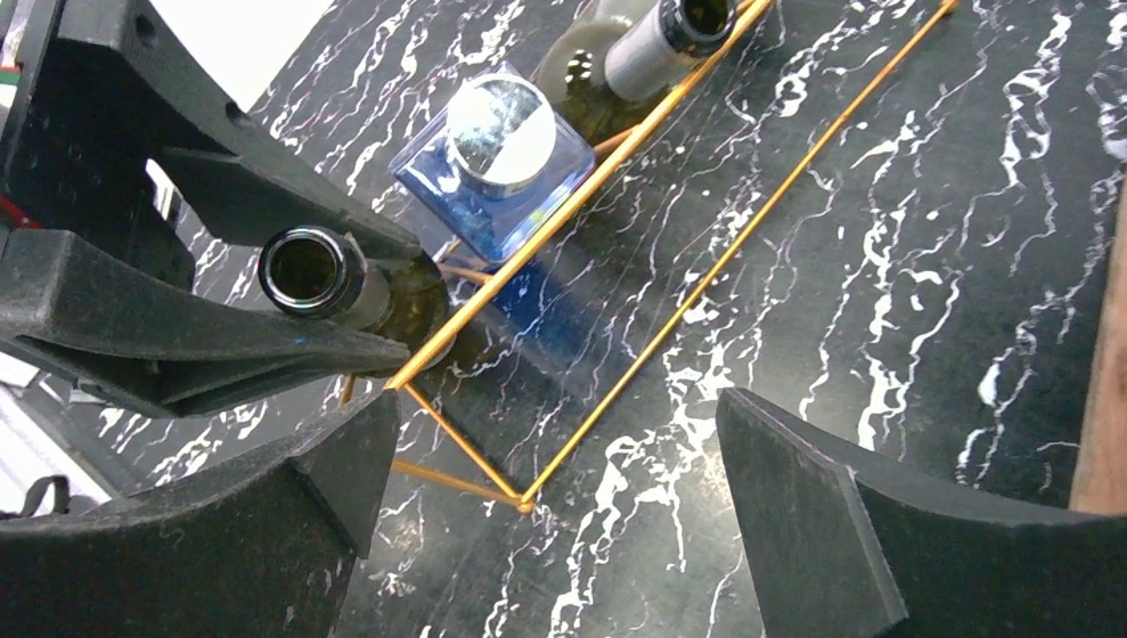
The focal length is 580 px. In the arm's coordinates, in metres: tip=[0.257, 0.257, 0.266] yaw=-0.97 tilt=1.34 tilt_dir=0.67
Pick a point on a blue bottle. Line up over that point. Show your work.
Blue bottle: at (499, 160)
Spot straight below the gripper: (662, 519)
Error right in the image ≈ -0.010 m
Error up in the image ≈ 0.074 m
Image right, in the arm's axes = (cos(yaw), sin(yaw)) = (cos(-0.97), sin(-0.97)) = (0.565, -0.825)
Image up, in the arm's axes = (-sin(yaw), cos(yaw)) = (0.825, 0.565)
Move = error right × image right + error up × image up = -0.010 × (0.565, -0.825) + 0.074 × (0.825, 0.565) = (0.055, 0.050) m
Target = tip + move = (0.257, 0.257) + (0.055, 0.050) = (0.312, 0.307) m
Length of the move = √(0.055² + 0.050²) = 0.074 m
Lined up before the move (within 0.02 m)? 0.074 ≥ 0.02, so no
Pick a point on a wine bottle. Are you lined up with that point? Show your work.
Wine bottle: at (635, 43)
Spot straight below the gripper: (662, 519)
Error right in the image ≈ 0.032 m (measured in the arm's xy plane; from this camera angle, the point appears left of the landing spot)
Error up in the image ≈ 0.159 m
Image right, in the arm's axes = (cos(yaw), sin(yaw)) = (cos(-0.97), sin(-0.97)) = (0.565, -0.825)
Image up, in the arm's axes = (-sin(yaw), cos(yaw)) = (0.825, 0.565)
Move = error right × image right + error up × image up = 0.032 × (0.565, -0.825) + 0.159 × (0.825, 0.565) = (0.149, 0.063) m
Target = tip + move = (0.257, 0.257) + (0.149, 0.063) = (0.406, 0.320) m
Length of the move = √(0.149² + 0.063²) = 0.162 m
Lined up (within 0.02 m)? 0.162 ≥ 0.02, so no
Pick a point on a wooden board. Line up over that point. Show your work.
Wooden board: at (1101, 465)
Spot straight below the gripper: (662, 519)
Error right in the image ≈ 0.236 m
Error up in the image ≈ 0.014 m
Image right, in the arm's axes = (cos(yaw), sin(yaw)) = (cos(-0.97), sin(-0.97)) = (0.565, -0.825)
Image up, in the arm's axes = (-sin(yaw), cos(yaw)) = (0.825, 0.565)
Move = error right × image right + error up × image up = 0.236 × (0.565, -0.825) + 0.014 × (0.825, 0.565) = (0.145, -0.187) m
Target = tip + move = (0.257, 0.257) + (0.145, -0.187) = (0.402, 0.070) m
Length of the move = √(0.145² + (-0.187)²) = 0.237 m
Lined up before the move (within 0.02 m)? 0.237 ≥ 0.02, so no
